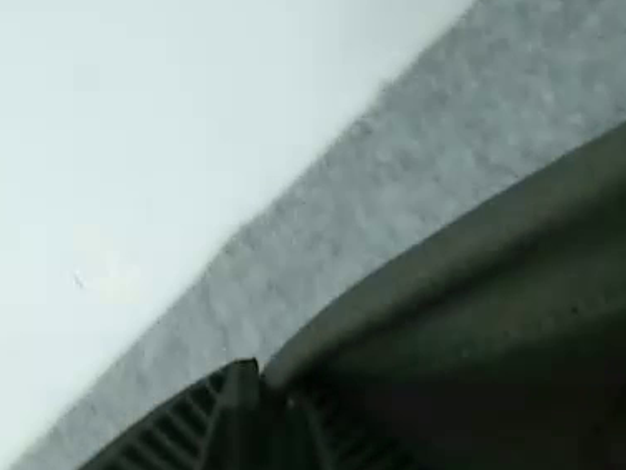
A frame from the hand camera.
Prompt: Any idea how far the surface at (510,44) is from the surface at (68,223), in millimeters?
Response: Straight line: 231 mm.

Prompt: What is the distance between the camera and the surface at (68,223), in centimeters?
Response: That's 38.3 cm.

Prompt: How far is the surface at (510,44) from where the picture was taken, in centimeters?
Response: About 33.2 cm.

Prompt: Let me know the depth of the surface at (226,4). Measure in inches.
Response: Maybe 13.4 in.

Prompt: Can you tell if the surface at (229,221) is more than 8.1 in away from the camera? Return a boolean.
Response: true

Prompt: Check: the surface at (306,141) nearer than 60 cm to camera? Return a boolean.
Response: true

